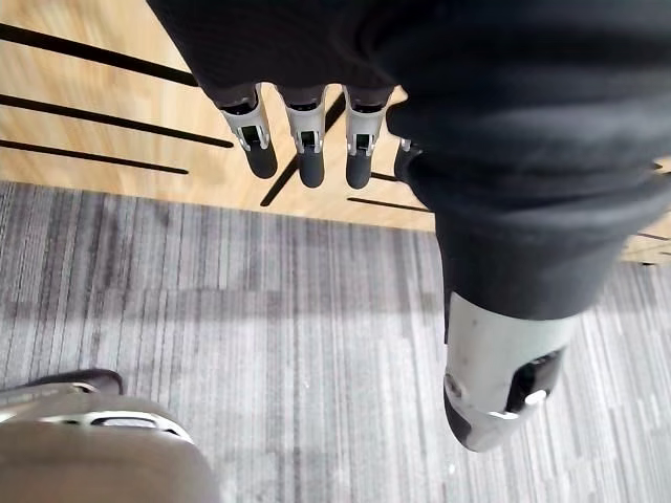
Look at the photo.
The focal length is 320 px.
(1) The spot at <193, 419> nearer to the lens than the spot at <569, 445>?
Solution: Yes
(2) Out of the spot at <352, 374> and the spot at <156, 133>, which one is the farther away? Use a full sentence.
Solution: When the spot at <352, 374> and the spot at <156, 133> are compared by camera distance, the farther is the spot at <352, 374>.
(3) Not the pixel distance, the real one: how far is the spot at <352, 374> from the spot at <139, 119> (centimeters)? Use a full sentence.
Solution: The 3D distance between the spot at <352, 374> and the spot at <139, 119> comes to 61.9 centimetres.
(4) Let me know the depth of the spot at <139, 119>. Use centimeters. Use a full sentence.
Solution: The camera sees the spot at <139, 119> at a depth of 37.4 centimetres.
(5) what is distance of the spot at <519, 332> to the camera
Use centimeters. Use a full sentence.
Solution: The z-distance from the camera to the spot at <519, 332> is 7.8 centimetres.
